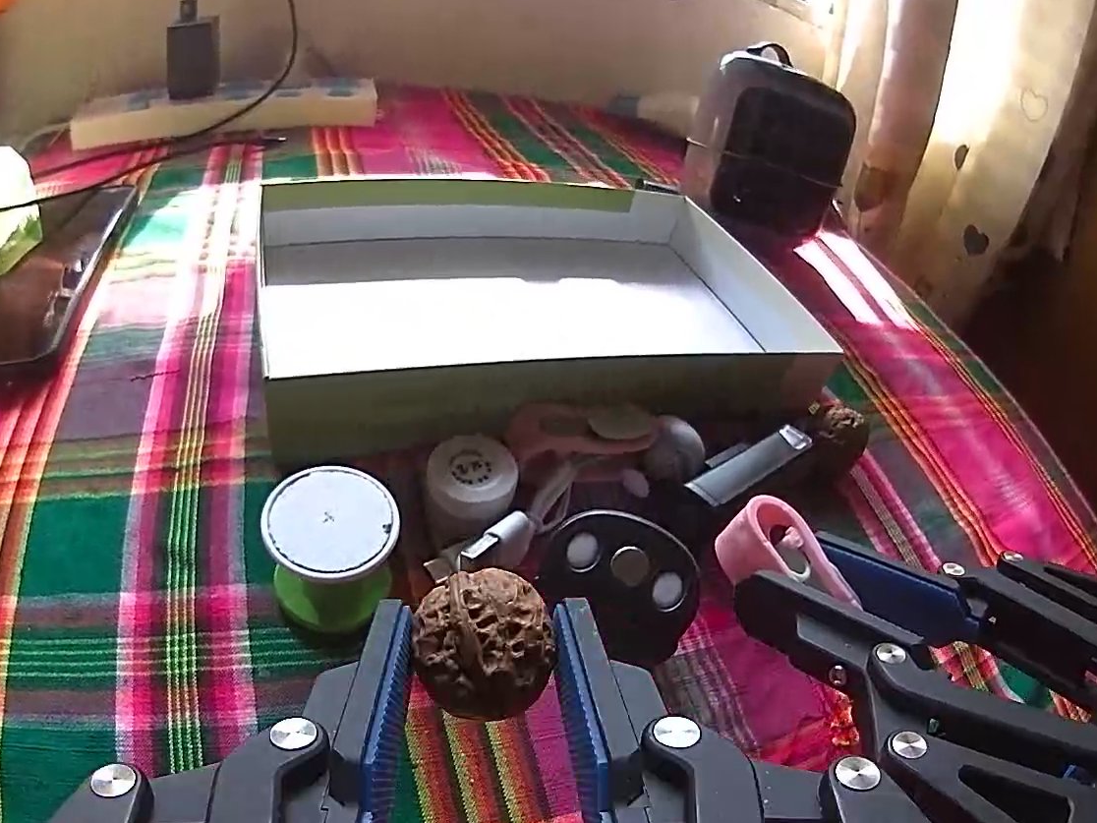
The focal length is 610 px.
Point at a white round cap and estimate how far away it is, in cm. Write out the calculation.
Position in the image: (331, 524)
Edges: (260, 524), (398, 524)
Apparent span = 398 - 260 = 138 px
Real span ≈ 3.4 cm
Depth = focal length * real span / apparent span = 610 * 3.4 / 138 = 15.0 cm
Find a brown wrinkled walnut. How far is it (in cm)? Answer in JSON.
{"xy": [484, 648], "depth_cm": 10.6}
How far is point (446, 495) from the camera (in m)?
0.171
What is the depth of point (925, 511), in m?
0.230
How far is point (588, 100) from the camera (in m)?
0.569
